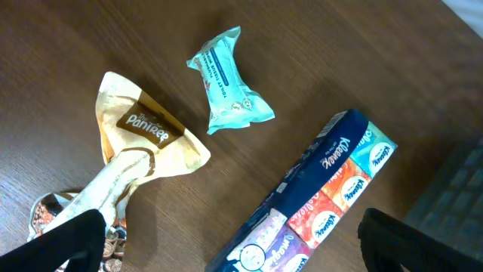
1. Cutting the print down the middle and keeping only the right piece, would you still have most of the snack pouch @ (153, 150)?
no
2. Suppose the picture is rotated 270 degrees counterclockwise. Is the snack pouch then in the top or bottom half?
top
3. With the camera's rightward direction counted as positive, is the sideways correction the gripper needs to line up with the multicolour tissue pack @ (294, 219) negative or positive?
positive
